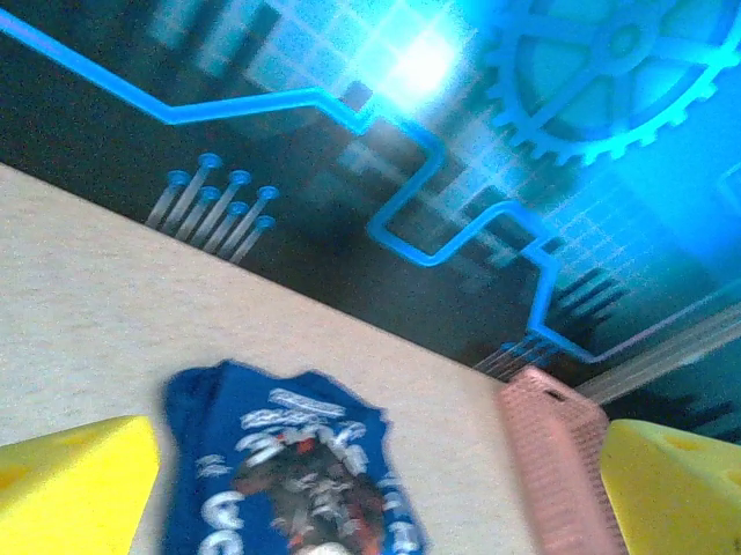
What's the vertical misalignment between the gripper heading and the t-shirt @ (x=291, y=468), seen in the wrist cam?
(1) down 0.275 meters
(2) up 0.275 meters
1
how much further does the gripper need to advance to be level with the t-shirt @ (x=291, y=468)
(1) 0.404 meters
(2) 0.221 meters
2
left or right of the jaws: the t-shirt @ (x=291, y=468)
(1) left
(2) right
1
